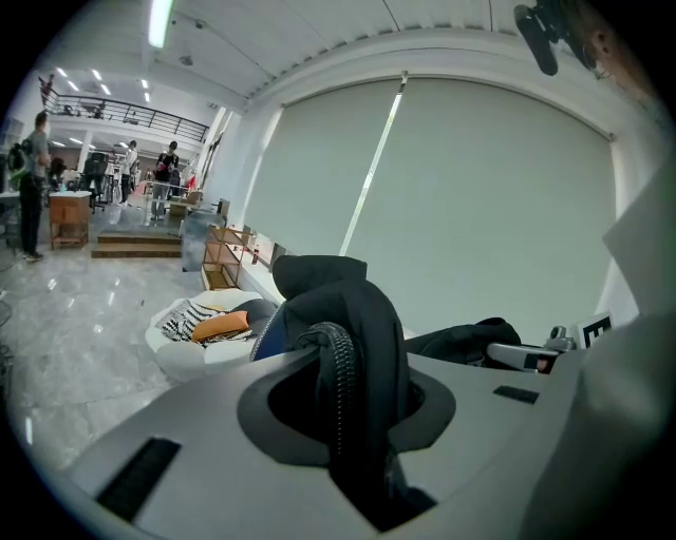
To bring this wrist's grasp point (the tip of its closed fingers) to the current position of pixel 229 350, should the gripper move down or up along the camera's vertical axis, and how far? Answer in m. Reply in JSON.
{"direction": "down", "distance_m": 0.370}

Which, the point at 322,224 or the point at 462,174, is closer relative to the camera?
the point at 462,174

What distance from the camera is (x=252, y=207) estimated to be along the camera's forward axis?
1831mm

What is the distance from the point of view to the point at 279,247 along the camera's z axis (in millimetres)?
1616

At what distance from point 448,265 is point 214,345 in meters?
1.33

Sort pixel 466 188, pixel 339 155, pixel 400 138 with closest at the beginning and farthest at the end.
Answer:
pixel 466 188 → pixel 400 138 → pixel 339 155

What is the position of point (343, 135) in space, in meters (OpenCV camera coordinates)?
(0.045, -1.123, 1.114)

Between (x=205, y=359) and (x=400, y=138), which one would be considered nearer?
(x=205, y=359)

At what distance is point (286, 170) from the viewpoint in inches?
58.50

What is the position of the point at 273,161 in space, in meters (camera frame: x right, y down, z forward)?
(-0.790, -1.289, 1.637)

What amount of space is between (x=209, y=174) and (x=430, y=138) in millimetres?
4180

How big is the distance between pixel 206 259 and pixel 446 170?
2552mm

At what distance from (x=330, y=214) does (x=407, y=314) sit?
893 millimetres

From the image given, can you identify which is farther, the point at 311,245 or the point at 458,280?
the point at 311,245

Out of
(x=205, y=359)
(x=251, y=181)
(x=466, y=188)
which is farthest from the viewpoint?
(x=251, y=181)

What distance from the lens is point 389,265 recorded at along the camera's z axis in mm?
957

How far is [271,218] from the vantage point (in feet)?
5.22

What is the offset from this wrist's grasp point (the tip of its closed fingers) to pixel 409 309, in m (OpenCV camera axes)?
(0.415, 0.195, 0.780)

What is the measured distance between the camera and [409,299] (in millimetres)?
892

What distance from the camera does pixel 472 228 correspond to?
0.70 meters

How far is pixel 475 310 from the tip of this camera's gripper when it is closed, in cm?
95.7

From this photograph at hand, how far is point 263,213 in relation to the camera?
66.48 inches

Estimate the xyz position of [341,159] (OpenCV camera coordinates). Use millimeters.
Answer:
(26, -868, 1128)

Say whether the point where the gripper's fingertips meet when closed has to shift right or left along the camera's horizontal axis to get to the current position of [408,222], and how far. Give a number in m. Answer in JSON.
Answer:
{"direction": "right", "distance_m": 0.410}

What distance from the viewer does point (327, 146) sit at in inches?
47.33

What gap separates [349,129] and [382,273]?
1227mm

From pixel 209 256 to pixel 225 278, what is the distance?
0.36 m
